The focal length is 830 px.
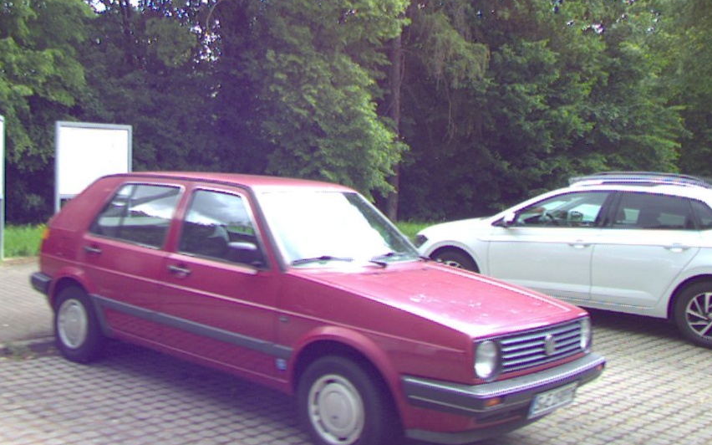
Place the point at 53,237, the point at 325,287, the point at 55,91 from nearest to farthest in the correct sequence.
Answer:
the point at 325,287 < the point at 53,237 < the point at 55,91

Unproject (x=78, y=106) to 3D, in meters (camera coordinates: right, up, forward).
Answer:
(-7.60, 3.07, 21.93)

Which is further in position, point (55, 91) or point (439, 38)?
point (439, 38)

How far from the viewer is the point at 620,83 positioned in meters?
29.2

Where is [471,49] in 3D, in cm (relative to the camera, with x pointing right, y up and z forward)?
(320, 478, 2497)

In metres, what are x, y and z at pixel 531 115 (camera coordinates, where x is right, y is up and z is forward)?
(5.20, 3.18, 27.07)

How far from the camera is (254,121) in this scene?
26823 mm

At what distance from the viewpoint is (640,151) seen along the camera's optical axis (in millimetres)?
28880

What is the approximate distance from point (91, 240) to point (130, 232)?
353 millimetres

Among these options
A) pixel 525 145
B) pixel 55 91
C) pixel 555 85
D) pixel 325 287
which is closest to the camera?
pixel 325 287

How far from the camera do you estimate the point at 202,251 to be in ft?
16.9

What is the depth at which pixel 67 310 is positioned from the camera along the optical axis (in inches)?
236

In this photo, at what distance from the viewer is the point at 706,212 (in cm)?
870

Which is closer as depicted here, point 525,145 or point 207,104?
point 207,104

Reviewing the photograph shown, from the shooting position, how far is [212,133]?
2384 centimetres

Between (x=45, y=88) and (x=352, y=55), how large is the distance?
8.24 metres

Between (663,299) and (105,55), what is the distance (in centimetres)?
1666

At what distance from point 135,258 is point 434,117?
24987mm

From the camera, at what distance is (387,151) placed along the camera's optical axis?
21967 mm

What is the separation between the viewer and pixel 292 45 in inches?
853

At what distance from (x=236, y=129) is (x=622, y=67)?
41.8 feet

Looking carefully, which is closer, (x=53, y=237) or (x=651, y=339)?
(x=53, y=237)

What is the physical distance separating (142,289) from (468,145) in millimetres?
22755
